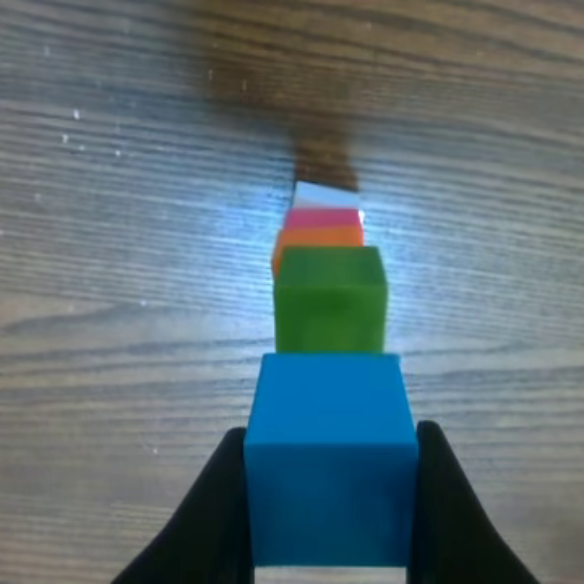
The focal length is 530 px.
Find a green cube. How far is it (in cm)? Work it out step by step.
Position in the image: (330, 283)
Edges: (274, 300), (386, 300)
Size in the image = 386 - 274 = 112 px
True size ≈ 2.6 cm
Depth = focal length · true size / size in the image = 530 · 2.6 / 112 = 12.3 cm
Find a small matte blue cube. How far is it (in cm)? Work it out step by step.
Position in the image: (330, 432)
Edges: (245, 459), (417, 459)
Size in the image = 417 - 245 = 172 px
True size ≈ 2.6 cm
Depth = focal length · true size / size in the image = 530 · 2.6 / 172 = 8.0 cm
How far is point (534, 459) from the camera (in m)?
0.270
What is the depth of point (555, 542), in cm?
29.5
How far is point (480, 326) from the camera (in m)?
0.238
